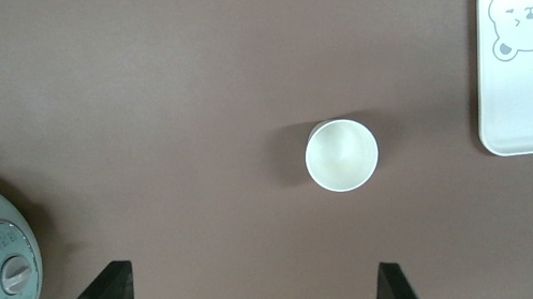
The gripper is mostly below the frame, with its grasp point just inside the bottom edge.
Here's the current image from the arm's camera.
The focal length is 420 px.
Input: what in-plane offset gets the end effector aligned with the cup seen at <340, 147> in the wrist cam view
In cm, please.
Output: 8.4 centimetres to the right and 0.6 centimetres up
Input: Estimate how much forward motion is left before the fingertips draw even with the cup seen at <340, 147>. In cm, please.
Output: 35.9 centimetres
